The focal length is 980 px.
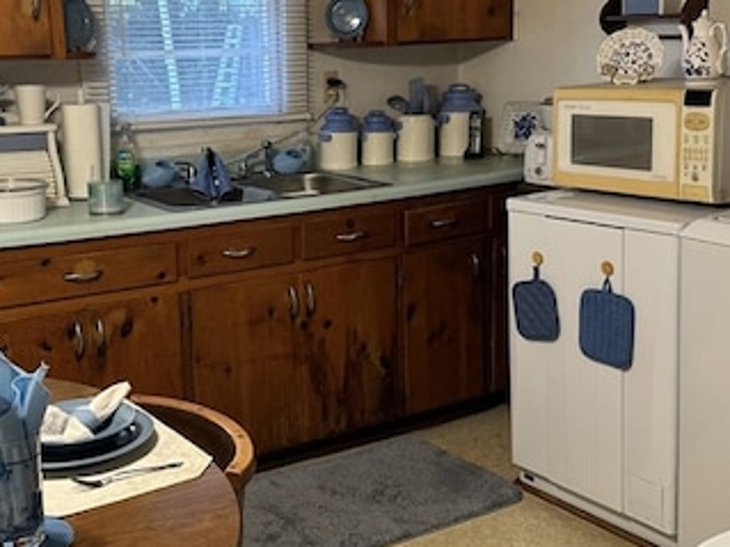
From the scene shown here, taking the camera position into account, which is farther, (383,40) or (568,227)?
(383,40)

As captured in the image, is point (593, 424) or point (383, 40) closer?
point (593, 424)

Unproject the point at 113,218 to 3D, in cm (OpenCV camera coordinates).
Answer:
(-77, -17, 296)

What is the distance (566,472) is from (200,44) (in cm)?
206

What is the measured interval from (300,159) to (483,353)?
1040 mm

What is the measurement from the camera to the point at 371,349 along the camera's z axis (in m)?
3.55

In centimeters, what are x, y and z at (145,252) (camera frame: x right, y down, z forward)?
(-68, -6, 300)

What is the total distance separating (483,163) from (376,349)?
0.94 meters

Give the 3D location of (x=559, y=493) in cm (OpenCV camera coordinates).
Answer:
(61, 69, 317)

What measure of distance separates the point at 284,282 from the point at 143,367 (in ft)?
1.83

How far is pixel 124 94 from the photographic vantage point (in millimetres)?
3589

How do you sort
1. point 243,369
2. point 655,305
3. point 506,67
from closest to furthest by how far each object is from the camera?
point 655,305, point 243,369, point 506,67

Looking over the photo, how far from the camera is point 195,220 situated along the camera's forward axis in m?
3.05

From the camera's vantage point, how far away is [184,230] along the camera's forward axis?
3.05 m

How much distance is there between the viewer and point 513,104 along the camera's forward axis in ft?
13.3

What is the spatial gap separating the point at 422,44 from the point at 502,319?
1196mm

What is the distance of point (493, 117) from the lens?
432 cm

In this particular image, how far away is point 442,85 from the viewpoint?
4.40 m

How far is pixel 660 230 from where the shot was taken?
2.68 m

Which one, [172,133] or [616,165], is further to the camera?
[172,133]

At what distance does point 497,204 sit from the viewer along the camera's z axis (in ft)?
12.4

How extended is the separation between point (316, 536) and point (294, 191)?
4.39 ft

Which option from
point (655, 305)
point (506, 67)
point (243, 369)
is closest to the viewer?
point (655, 305)
